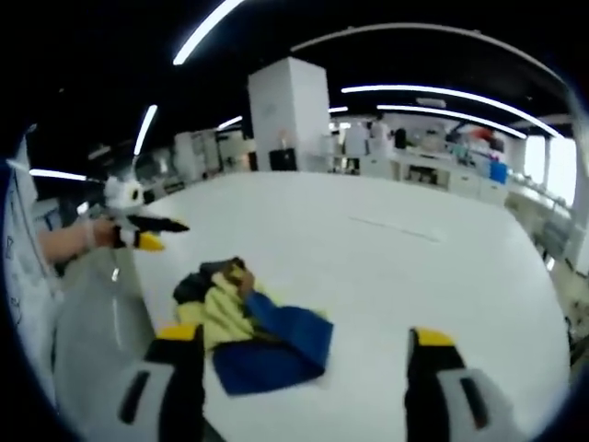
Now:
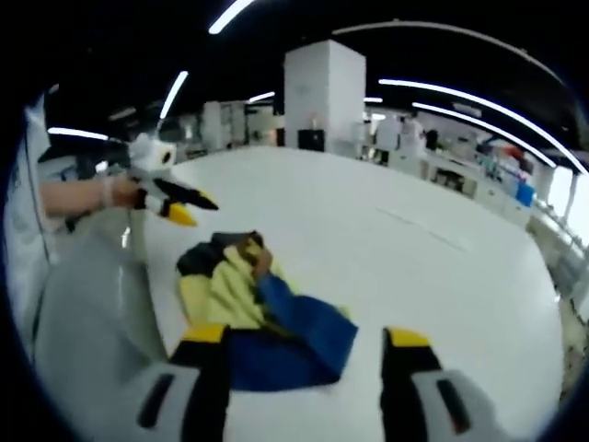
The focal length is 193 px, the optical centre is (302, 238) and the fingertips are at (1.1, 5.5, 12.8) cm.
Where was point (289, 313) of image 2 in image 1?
[275, 322]
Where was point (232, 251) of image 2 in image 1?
[219, 277]
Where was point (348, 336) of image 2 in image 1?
[326, 333]
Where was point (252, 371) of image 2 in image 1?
[248, 375]
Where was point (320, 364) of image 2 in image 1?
[306, 360]
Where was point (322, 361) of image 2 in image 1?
[307, 358]
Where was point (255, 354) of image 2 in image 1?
[249, 360]
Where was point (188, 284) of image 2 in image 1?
[185, 311]
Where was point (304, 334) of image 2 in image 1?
[288, 337]
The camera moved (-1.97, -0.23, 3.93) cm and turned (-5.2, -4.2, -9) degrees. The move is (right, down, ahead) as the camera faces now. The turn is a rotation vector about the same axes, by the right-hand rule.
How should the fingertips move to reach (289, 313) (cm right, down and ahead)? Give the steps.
Same point in image 1: (275, 322)
Lens distortion: too large to triangulate
Estimated depth ≈ 19.8 cm
Right of the camera ≈ -1.3 cm
Down from the camera ≈ 8.2 cm
From the fingertips = (right, down, depth) - fingertips = (-1.3, 8.2, 19.8) - (1.1, 5.5, 12.8) = (-2.4, 2.7, 7.0) cm
If I closed now, would that point be between the fingertips? no
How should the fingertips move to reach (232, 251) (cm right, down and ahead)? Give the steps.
Same point in image 1: (219, 277)
Lens distortion: small
With the camera's turn undone = (219, 277) rotated by (5.2, 4.2, 9) degrees = (233, 246)
Parallax in y = 246 - 251 = -5 px, too small to triangulate
Estimated depth ≈ 28.0 cm
Right of the camera ≈ -10.6 cm
Down from the camera ≈ 2.1 cm
From the fingertips = (right, down, depth) - fingertips = (-10.6, 2.1, 28.0) - (1.1, 5.5, 12.8) = (-11.7, -3.4, 15.2) cm
If I closed now, would that point be between the fingertips? no
